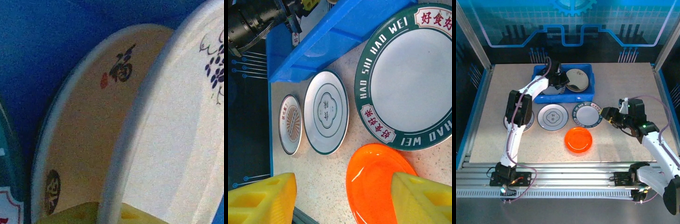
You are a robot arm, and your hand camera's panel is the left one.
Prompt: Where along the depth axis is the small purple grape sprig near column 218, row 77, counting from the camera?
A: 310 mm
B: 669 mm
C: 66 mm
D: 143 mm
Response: D: 143 mm

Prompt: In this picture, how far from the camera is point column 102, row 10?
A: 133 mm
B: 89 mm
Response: A: 133 mm

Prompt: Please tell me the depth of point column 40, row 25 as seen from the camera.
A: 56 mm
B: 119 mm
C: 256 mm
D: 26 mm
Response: B: 119 mm

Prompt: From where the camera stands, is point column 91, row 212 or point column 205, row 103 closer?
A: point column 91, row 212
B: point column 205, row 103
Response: A: point column 91, row 212

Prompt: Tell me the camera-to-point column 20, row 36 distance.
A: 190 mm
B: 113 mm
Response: B: 113 mm

